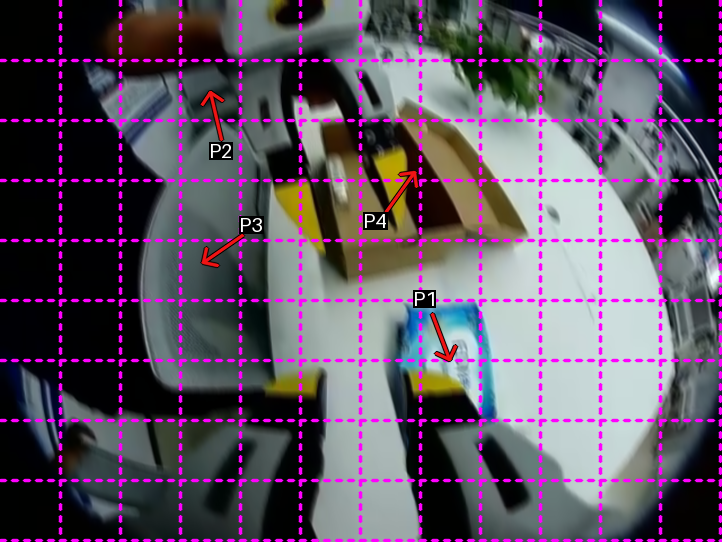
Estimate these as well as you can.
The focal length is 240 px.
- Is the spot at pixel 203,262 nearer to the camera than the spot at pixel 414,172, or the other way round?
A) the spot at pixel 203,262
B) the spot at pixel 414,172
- A
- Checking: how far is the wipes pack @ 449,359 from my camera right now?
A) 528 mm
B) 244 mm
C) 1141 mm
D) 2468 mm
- B
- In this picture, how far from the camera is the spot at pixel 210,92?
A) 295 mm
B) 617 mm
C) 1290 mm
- C
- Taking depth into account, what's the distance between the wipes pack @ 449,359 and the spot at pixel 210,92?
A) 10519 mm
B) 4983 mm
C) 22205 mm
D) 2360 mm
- D
